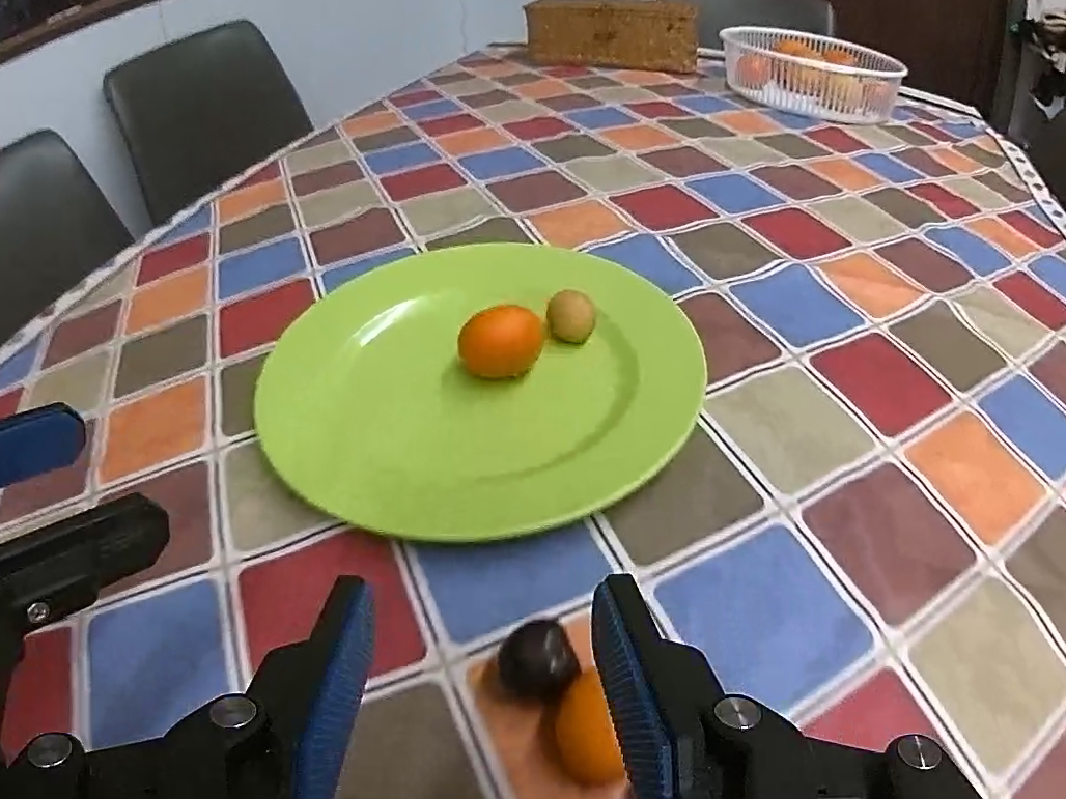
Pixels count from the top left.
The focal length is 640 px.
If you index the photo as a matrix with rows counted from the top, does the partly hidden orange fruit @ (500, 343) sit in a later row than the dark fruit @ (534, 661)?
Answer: no
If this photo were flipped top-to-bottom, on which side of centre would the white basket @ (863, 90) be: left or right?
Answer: right
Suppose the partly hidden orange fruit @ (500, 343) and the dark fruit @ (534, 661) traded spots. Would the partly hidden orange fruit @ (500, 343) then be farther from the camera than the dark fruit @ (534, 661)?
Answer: no
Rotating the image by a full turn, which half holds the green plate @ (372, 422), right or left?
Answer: left
